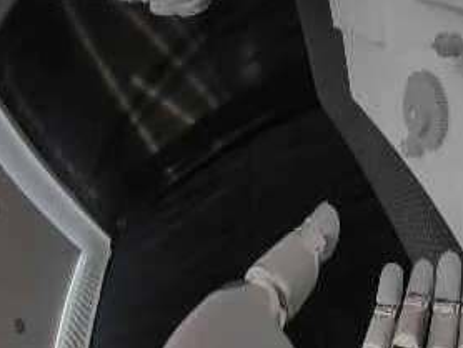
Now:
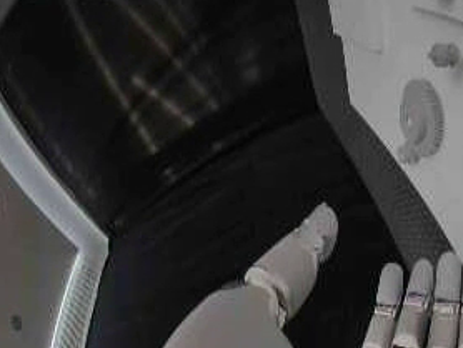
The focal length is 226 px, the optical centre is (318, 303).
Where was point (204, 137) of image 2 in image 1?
[204, 135]
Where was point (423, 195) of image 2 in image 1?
[427, 189]
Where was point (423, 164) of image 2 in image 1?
[427, 157]
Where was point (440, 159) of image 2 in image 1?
[444, 152]
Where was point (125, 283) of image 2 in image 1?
[128, 283]
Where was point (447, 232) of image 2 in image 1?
[452, 228]
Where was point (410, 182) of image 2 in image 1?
[414, 176]
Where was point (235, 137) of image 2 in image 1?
[236, 134]
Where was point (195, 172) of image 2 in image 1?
[196, 170]
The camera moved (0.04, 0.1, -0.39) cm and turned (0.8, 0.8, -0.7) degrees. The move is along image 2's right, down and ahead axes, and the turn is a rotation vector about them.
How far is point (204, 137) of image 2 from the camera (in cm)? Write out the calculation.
Match in image 1: (204, 135)
Lens distortion: too large to triangulate
Depth: about 137.5 cm
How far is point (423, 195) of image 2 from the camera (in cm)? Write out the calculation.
Match in image 1: (427, 189)
Lens distortion: too large to triangulate
Depth: about 24.3 cm
